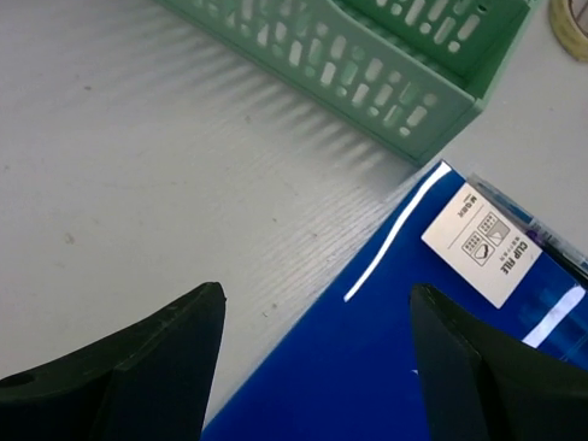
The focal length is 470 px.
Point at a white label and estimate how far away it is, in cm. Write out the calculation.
Position in the image: (489, 252)
Edge pixels: (443, 209), (520, 280)
Size in pixels = sqrt((520 - 443)^2 + (280 - 209)^2) = 105 px
Actual size: about 6.9 cm
Depth = focal length * actual size / size in pixels = 470 * 6.9 / 105 = 30.9 cm
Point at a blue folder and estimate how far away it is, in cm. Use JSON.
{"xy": [321, 440], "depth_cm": 27.2}
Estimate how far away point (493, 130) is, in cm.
34.6
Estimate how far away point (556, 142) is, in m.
0.36
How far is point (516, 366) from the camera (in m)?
0.08
